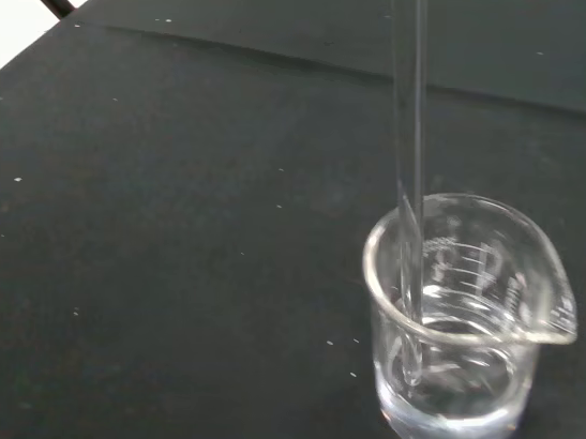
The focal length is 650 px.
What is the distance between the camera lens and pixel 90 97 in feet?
1.612

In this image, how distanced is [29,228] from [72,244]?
0.034m

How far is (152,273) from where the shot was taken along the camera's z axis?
37.1 centimetres

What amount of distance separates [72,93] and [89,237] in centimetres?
15.3

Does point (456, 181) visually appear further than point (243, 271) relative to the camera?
Yes

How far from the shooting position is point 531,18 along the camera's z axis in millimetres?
493

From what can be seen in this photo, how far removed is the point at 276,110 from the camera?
45.5 centimetres

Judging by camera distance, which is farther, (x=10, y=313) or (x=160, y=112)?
(x=160, y=112)

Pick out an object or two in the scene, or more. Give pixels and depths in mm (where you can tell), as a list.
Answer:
- beaker (470, 379)
- rod (408, 111): 437 mm

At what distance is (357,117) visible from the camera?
44.1 centimetres

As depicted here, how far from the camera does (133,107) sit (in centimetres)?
47.7

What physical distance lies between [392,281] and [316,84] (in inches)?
9.37

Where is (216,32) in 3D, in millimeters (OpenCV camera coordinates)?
(-62, -152, 532)

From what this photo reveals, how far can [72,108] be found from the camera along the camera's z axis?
0.485m

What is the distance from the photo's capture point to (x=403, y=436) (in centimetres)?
28.8

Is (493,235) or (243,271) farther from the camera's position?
(243,271)

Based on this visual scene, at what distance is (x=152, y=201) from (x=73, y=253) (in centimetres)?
5.5

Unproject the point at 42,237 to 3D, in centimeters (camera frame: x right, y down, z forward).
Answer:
(-15.0, 1.1, 40.0)
